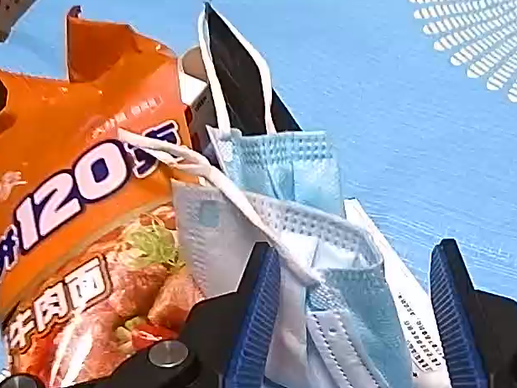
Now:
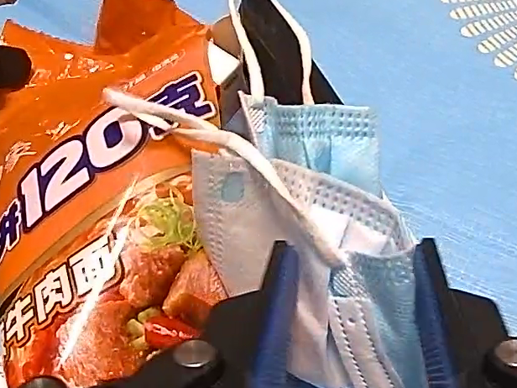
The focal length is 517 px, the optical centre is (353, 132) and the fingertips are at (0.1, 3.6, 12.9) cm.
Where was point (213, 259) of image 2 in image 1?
[196, 277]
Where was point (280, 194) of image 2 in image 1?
[252, 221]
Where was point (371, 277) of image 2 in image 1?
[347, 290]
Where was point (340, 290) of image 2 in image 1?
[317, 304]
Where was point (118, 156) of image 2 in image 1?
[106, 190]
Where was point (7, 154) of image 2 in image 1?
out of view
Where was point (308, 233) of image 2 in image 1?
[281, 256]
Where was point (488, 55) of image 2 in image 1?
[460, 67]
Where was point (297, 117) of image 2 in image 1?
[259, 146]
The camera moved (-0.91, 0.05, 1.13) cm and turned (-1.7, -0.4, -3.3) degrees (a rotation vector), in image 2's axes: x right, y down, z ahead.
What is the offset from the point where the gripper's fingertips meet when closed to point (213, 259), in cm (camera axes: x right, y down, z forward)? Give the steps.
Match in image 1: (196, 277)
Lens distortion: too large to triangulate
Depth by eye ≈ 13.3 cm
Right of the camera ≈ -3.8 cm
Down from the camera ≈ 3.4 cm
Offset = (right, down, depth) - fingertips = (-3.8, 3.4, 13.3) - (0.1, 3.6, 12.9) = (-3.9, -0.2, 0.4) cm
Is that point where the fingertips would close? maybe
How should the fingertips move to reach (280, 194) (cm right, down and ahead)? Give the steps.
Match in image 1: (252, 221)
Lens distortion: small
Corrected for the turn = (252, 221) rotated by (1.7, 0.4, 3.3) degrees = (252, 199)
Parallax in x = 252 - 280 = -28 px
Pixels from centre = 252 - 353 = -101 px
Depth = (focal length × move right - pixels from centre × move ahead) / parallax = (517 × (-0.91) - (-101) × 1.13) / (-28) = (-470.47 - (-114.13)) / (-28) = -356.34 / (-28) = 12.7 cm
Right of the camera = (x - centre x) × depth / focal length = (280 - 353) × 12.7 / 517 = -1.8 cm
Down from the camera = (y - centre y) × depth / focal length = (194 - 132) × 12.7 / 517 = 1.5 cm
Offset = (right, down, depth) - fingertips = (-1.8, 1.5, 12.7) - (0.1, 3.6, 12.9) = (-1.9, -2.1, -0.2) cm
Is that point where the fingertips would close? no
